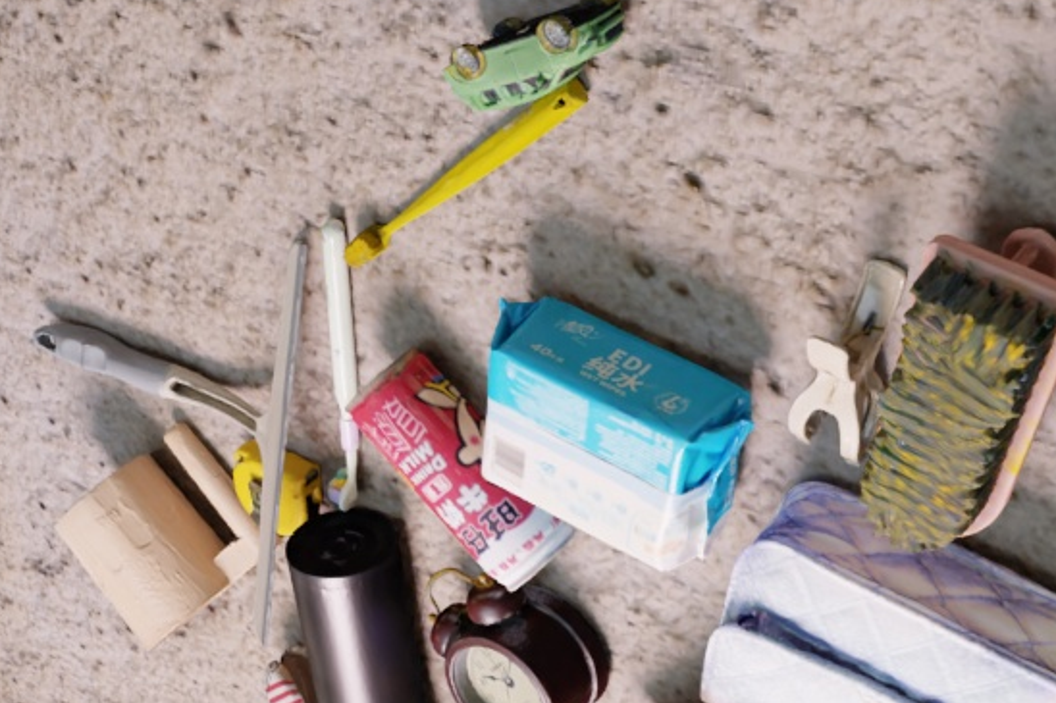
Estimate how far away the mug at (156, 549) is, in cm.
115.1
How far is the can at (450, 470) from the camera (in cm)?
94.7
